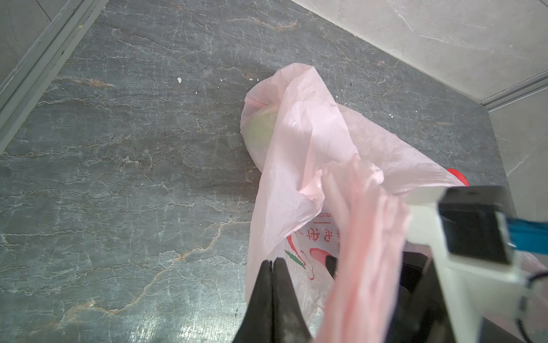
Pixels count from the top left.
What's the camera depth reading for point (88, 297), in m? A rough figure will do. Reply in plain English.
Point (88, 297) has a depth from the camera of 0.22 metres.

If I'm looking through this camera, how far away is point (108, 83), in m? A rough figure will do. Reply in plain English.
Point (108, 83) is at a depth of 0.30 metres.

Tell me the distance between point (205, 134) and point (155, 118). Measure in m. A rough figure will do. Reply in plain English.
The vector from point (205, 134) to point (155, 118) has a length of 0.08 metres.

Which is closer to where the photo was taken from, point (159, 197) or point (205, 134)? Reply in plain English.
Looking at point (159, 197) and point (205, 134), the camera sits closer to point (159, 197).

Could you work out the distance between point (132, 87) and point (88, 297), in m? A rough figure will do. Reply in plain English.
The direct distance between point (132, 87) and point (88, 297) works out to 0.27 metres.

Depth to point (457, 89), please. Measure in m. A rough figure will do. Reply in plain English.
Measured from the camera, point (457, 89) is 0.69 metres away.

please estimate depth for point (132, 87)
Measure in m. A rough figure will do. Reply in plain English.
The camera sees point (132, 87) at a depth of 0.30 metres.

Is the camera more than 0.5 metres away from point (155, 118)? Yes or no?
no

